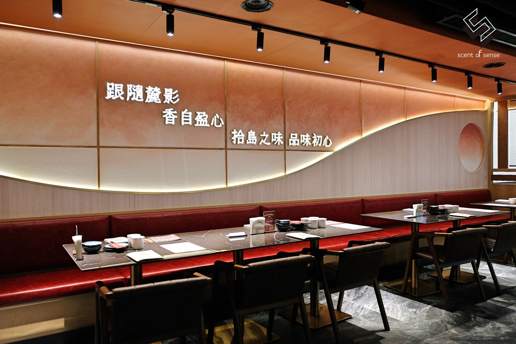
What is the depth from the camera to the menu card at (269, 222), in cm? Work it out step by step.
Opposite edges: (268, 210), (269, 232)
Physical size parallel to the image plane ~ 17.2 cm
Apparent size = sqrt((269 - 268)**2 + (232 - 210)**2) = 22 px
Focal length ~ 390 px
Depth = focal length * physical size / apparent size = 390 * 17.2 / 22 = 304.9 cm
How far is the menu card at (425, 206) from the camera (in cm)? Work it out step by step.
Opposite edges: (425, 198), (425, 214)
Physical size parallel to the image plane ~ 17.1 cm
Apparent size = 214 - 198 = 16 px
Depth = focal length * physical size / apparent size = 390 * 17.1 / 16 = 416.8 cm
